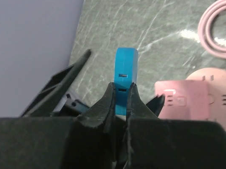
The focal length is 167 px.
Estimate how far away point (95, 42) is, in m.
0.56
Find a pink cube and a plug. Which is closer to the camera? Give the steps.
Pink cube: at (181, 99), depth ~ 22.7 cm
Plug: at (125, 68), depth ~ 14.4 cm
Comparison: 14.4 < 22.7
Answer: plug
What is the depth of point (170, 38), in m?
0.35
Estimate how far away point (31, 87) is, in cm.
69.1
